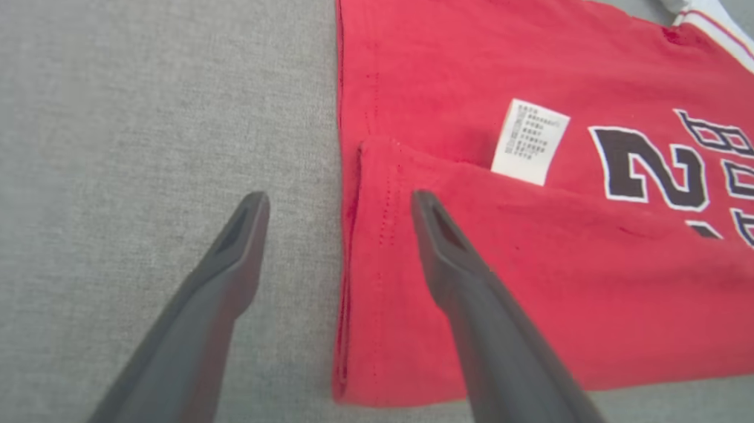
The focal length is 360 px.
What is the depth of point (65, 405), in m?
0.108
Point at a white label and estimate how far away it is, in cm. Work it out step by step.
Position in the image: (529, 140)
Opposite edges: (517, 178), (541, 106)
Size in pixels = sqrt((541 - 517)^2 + (178 - 106)^2) = 76 px
Physical size ≈ 3.2 cm
Depth = focal length * physical size / size in pixels = 360 * 3.2 / 76 = 15.2 cm
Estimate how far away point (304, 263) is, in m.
0.141
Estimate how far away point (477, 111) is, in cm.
18.7
